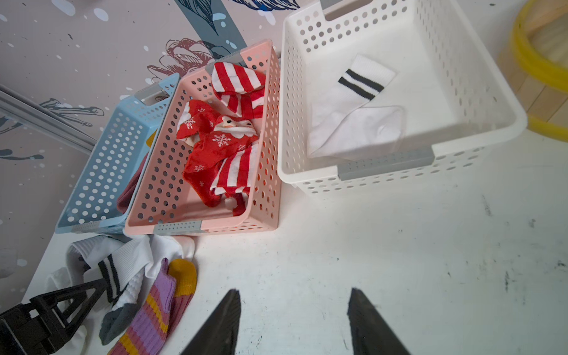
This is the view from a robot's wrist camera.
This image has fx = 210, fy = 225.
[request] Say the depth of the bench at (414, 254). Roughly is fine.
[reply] 22 cm.
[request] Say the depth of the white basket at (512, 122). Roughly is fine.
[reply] 16 cm.
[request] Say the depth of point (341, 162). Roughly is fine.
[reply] 29 cm.
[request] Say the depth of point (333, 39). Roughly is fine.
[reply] 38 cm.
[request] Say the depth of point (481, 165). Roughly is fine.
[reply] 22 cm.
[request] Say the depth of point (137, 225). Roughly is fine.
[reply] 32 cm.
